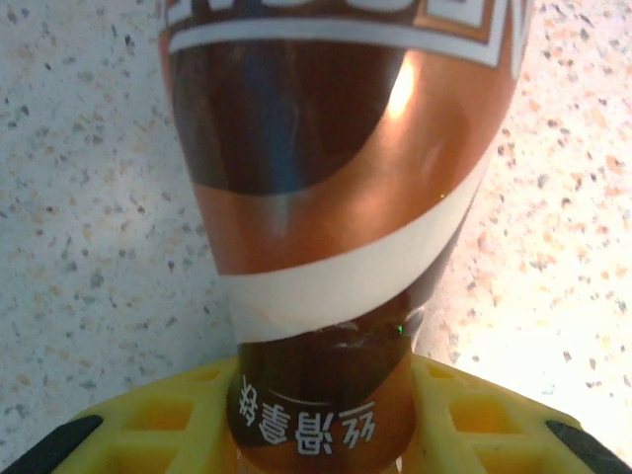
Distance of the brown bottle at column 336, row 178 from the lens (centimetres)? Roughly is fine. 4cm.
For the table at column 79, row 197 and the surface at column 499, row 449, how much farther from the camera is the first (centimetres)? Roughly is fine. 4cm.
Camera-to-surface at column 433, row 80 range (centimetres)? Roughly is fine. 4cm.
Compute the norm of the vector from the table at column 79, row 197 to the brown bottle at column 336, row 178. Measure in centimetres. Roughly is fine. 8cm.
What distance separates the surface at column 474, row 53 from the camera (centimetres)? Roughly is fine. 4cm.
